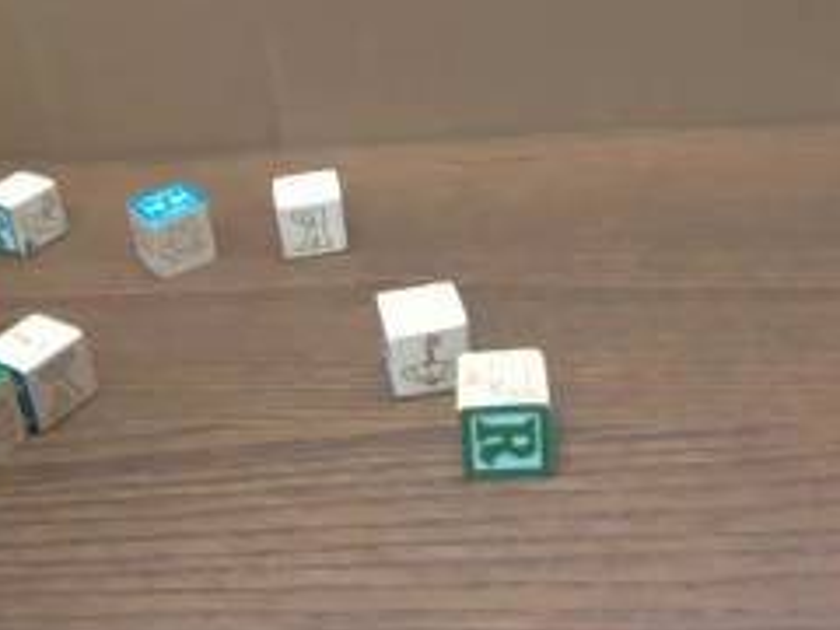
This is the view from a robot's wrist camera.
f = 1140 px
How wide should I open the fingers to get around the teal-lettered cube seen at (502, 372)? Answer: 30 mm.
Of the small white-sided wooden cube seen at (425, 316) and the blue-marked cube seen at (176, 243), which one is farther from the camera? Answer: The blue-marked cube.
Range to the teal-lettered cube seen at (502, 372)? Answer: 386 mm.
